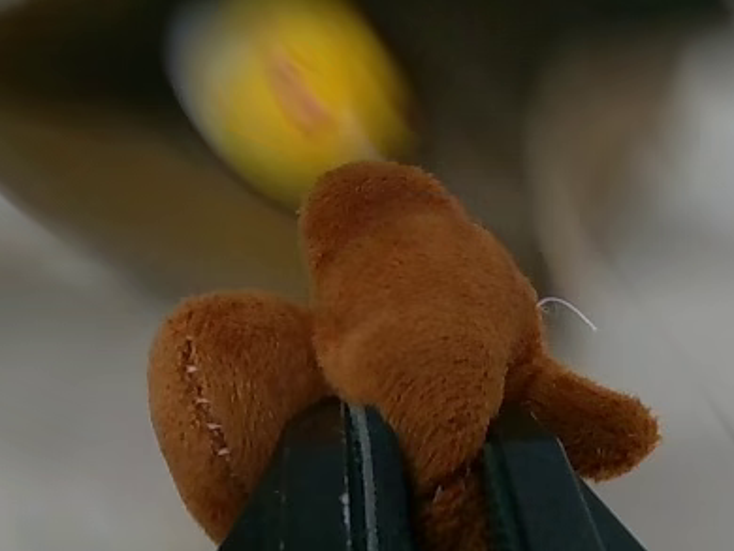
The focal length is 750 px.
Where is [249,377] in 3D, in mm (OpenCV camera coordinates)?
(-14, 13, 90)

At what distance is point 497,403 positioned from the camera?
81 millimetres

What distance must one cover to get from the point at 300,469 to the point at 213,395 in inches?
0.74

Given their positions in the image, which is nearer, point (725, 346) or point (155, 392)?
point (155, 392)

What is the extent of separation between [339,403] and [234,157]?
0.18m

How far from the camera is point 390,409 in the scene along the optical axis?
7.9 centimetres

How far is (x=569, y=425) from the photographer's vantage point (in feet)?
0.33

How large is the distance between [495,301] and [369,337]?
0.069 feet

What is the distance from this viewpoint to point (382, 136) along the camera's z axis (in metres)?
0.25

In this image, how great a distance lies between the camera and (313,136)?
247 millimetres

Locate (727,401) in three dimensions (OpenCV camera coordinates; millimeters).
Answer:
(125, 44, 259)

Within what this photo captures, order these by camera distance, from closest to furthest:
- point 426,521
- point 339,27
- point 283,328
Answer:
point 426,521 < point 283,328 < point 339,27

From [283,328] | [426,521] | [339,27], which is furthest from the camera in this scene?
[339,27]

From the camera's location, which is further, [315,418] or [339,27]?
[339,27]

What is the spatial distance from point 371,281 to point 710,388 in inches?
8.16

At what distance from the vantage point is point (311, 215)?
11.2cm

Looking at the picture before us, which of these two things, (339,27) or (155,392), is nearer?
(155,392)

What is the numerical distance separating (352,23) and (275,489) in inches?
8.01

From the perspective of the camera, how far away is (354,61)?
0.25 m

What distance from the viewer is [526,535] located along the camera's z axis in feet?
0.21

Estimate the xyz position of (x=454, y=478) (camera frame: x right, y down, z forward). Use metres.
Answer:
(0.009, 0.020, 0.073)

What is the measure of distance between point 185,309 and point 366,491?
0.137ft

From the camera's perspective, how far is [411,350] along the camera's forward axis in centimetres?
8.2
